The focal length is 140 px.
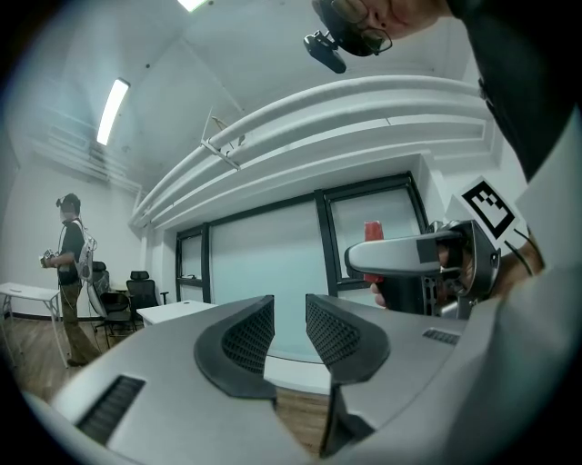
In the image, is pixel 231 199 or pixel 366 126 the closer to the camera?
pixel 366 126

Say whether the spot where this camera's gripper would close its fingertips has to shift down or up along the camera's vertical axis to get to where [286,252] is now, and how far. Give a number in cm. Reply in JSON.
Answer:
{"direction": "down", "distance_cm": 16.7}

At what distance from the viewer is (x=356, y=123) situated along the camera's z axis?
0.77 metres

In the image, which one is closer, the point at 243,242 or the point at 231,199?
the point at 231,199

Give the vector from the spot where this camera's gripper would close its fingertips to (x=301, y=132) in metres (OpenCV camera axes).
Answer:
(0.068, -0.762, 0.743)

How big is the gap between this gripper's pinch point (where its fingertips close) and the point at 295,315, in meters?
1.40

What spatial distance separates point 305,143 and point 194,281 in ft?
7.78

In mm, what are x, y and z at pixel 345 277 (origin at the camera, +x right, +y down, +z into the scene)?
(485, 411, 1150)

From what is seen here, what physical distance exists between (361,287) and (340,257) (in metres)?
0.32

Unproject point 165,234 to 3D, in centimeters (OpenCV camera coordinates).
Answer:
(-221.2, 5.7, 195.5)

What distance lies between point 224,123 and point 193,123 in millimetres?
1531

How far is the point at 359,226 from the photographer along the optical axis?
3.882 ft

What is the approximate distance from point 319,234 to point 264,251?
0.64m

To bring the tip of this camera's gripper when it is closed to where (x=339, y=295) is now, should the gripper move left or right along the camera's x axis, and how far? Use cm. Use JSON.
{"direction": "right", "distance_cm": 42.2}

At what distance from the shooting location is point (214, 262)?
178.5 centimetres

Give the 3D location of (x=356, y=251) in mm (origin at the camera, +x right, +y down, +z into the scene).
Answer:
(58, 17, 115)

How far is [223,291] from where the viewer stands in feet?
5.43

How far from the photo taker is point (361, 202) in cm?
120.3

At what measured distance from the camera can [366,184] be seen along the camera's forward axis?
3.796ft

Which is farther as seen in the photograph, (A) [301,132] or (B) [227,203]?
(B) [227,203]

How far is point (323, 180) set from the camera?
114.8 cm

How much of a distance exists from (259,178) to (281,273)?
99.7 cm

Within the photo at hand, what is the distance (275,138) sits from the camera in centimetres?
89.6

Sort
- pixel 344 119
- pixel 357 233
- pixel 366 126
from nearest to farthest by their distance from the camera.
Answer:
pixel 344 119 < pixel 366 126 < pixel 357 233

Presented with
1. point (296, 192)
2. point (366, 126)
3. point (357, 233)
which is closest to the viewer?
point (366, 126)

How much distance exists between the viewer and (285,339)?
125.1 centimetres

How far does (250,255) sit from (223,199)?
719 millimetres
